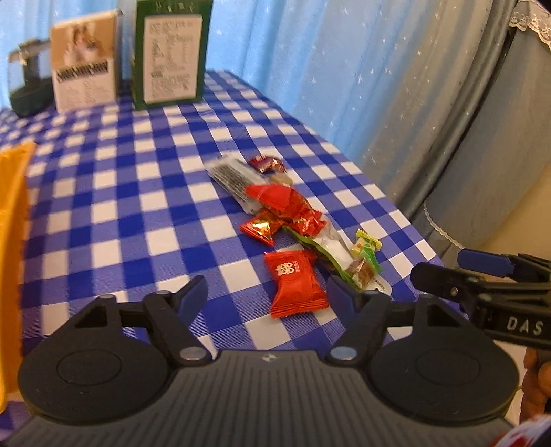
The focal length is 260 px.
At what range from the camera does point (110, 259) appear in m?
0.194

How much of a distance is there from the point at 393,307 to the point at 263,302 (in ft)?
0.434

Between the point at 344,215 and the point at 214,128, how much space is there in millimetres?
226

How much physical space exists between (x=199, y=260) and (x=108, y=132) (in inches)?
10.48

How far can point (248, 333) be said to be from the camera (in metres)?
0.180

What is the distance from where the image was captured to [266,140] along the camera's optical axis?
0.374m

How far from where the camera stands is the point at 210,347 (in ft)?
0.544

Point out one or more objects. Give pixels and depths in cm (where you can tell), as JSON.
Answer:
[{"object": "yellow-green candy", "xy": [367, 248], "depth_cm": 21.2}, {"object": "flat red packet", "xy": [296, 285], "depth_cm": 18.9}, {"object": "clear-green packet", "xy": [331, 254]}, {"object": "orange tray", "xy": [14, 206]}, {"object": "blue-checked tablecloth", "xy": [138, 213], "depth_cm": 23.6}, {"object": "silver long packet", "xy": [231, 179], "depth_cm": 27.1}]

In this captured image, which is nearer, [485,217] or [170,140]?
[170,140]

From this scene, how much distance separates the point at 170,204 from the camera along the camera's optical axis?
254 millimetres

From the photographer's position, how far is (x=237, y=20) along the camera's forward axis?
1.769ft

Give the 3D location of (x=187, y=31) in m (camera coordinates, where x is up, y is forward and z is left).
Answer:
(0.300, 0.318, 0.131)

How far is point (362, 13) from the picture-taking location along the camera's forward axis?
0.561 metres

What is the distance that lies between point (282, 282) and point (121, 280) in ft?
0.434

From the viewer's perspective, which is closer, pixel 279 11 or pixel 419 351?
pixel 419 351

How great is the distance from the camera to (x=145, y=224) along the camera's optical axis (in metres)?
0.229

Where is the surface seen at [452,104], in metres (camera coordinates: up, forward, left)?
(0.464, 0.775, -0.747)

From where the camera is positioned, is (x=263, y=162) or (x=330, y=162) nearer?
(x=263, y=162)
